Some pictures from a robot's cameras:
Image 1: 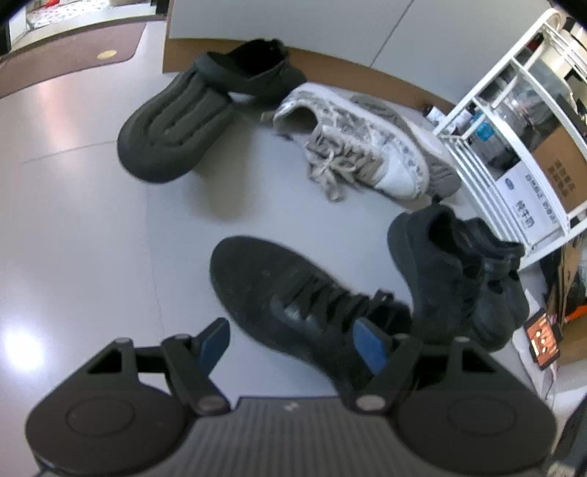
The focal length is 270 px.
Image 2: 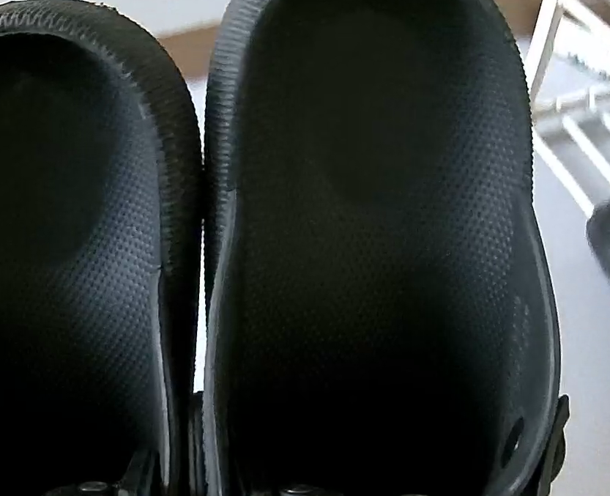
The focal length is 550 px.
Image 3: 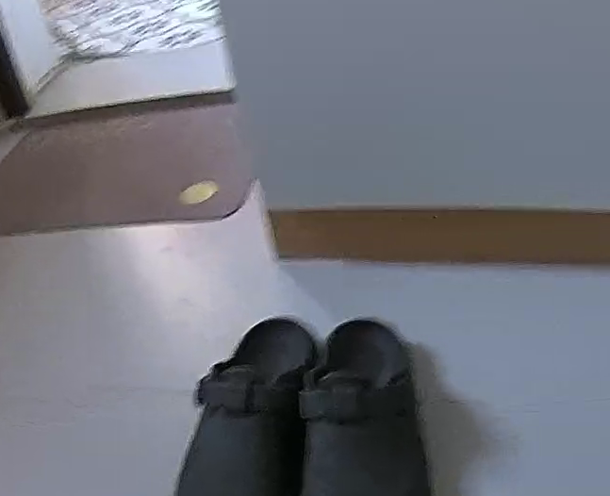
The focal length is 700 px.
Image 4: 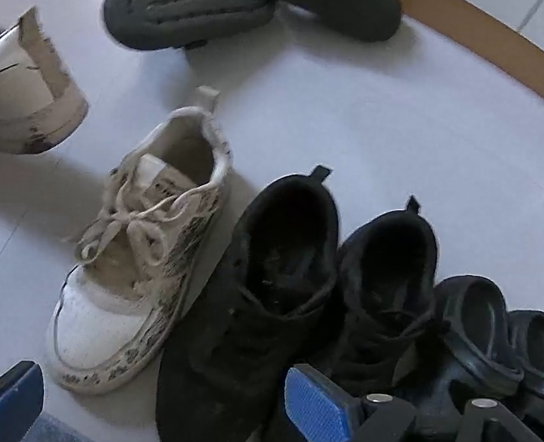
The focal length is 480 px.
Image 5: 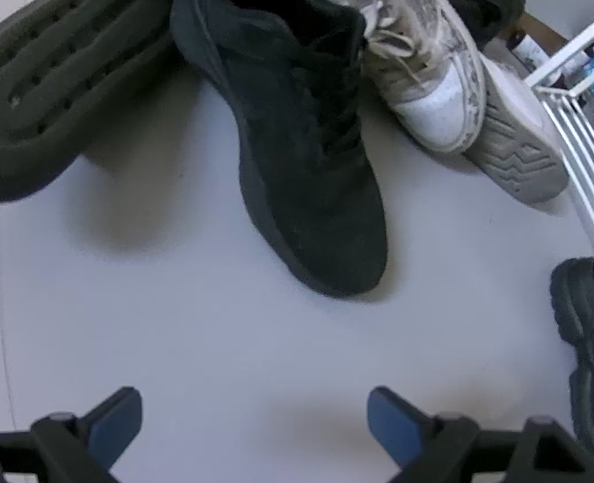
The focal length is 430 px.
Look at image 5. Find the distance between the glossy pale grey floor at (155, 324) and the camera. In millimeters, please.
264 mm
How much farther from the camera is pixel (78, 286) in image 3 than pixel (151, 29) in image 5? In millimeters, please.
689 mm
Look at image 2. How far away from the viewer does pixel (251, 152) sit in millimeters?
129 mm
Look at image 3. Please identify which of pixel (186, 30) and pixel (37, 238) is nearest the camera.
pixel (37, 238)
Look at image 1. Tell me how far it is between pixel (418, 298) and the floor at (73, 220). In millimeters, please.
489 mm
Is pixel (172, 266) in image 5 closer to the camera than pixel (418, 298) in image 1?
yes
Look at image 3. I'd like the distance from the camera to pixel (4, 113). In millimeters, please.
1477 mm
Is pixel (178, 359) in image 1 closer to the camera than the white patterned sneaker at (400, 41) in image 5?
yes
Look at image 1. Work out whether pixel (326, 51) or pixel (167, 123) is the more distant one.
pixel (326, 51)
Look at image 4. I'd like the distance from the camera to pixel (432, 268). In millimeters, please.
460 mm
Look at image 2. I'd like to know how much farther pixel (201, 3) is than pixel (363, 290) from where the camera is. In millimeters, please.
391 mm
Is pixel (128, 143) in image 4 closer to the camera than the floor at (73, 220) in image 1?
no
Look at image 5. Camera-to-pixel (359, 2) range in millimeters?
306 mm
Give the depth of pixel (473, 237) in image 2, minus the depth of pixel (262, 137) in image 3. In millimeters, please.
-661 mm
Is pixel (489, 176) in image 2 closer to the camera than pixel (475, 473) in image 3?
yes
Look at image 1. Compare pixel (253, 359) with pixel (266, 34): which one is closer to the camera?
pixel (253, 359)
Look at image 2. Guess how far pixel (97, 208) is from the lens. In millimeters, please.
137 mm
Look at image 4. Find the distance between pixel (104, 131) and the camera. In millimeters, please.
538 mm
